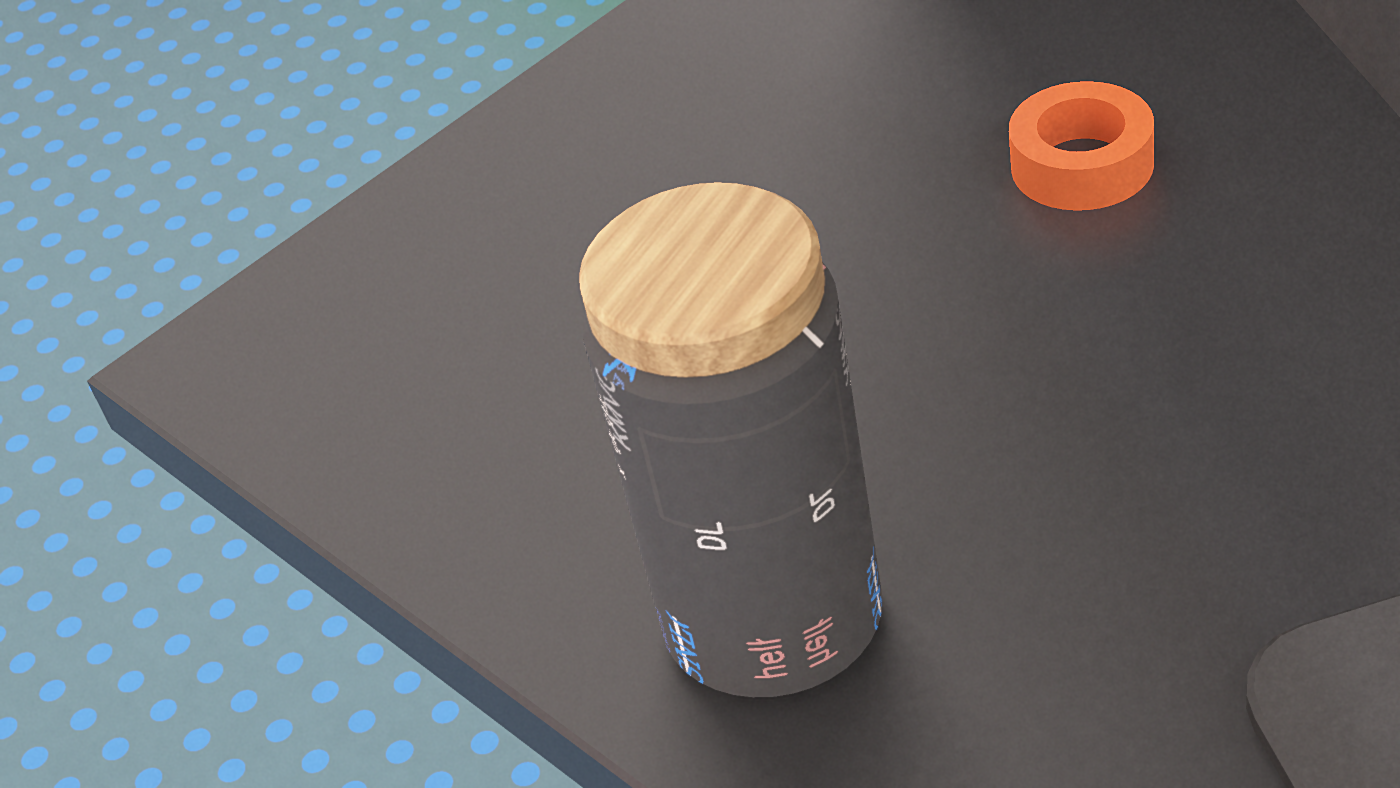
the jar at pixel <735, 434> camera distance: 525 millimeters
closer one (point <751, 338>, point <427, 84>): point <751, 338>
range offset point <417, 450> behind point <807, 530>: 150 millimeters
point <254, 91> farther than point <895, 394> by: 1882 millimeters
